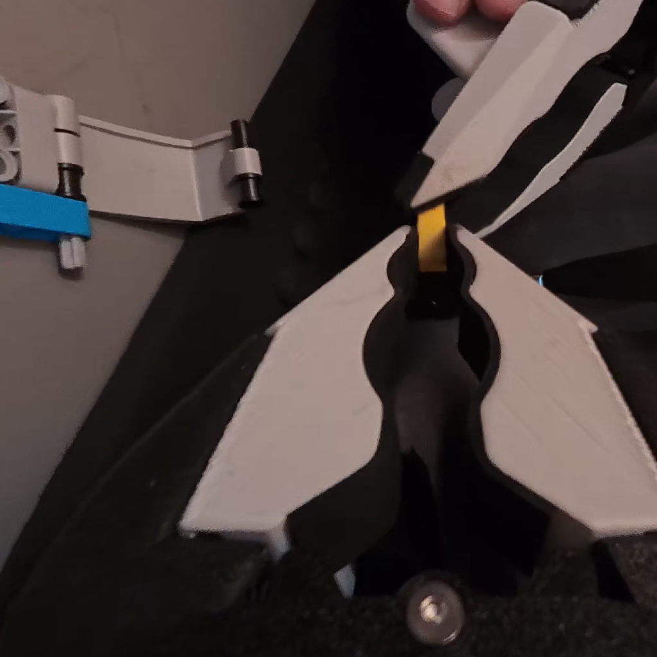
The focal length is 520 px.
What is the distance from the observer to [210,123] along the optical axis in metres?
0.179

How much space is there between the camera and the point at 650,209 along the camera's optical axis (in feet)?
0.851

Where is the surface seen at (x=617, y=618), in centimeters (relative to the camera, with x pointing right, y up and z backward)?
(2.9, -2.8, -4.9)

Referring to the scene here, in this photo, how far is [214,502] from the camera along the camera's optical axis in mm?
73

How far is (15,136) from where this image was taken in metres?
0.118

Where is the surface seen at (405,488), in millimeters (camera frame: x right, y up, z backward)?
(23, -43, -147)

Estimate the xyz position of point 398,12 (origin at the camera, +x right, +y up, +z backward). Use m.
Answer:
(0.050, 0.217, -0.330)

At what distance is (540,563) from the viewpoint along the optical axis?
2.66 inches

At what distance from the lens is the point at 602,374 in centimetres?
7.8

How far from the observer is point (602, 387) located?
7.6 cm

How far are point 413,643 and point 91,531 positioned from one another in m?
0.042

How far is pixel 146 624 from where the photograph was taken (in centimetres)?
6.3

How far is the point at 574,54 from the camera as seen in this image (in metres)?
0.124
